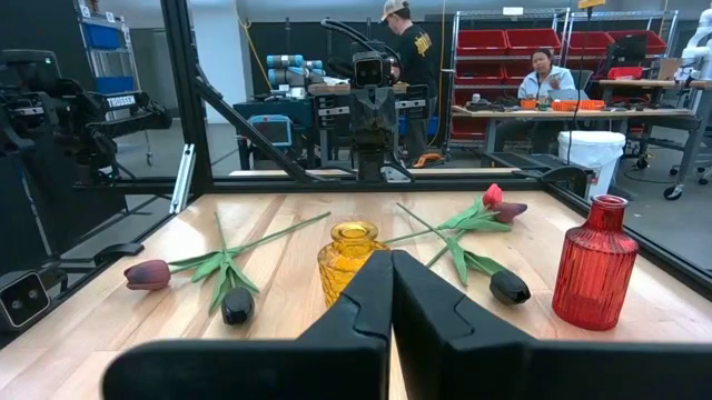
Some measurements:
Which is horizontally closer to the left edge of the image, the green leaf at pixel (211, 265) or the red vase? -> The green leaf.
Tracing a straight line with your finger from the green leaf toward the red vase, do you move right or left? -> Right.
